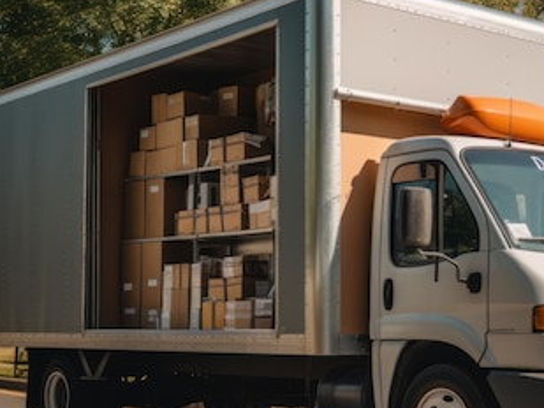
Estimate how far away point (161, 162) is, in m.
11.836
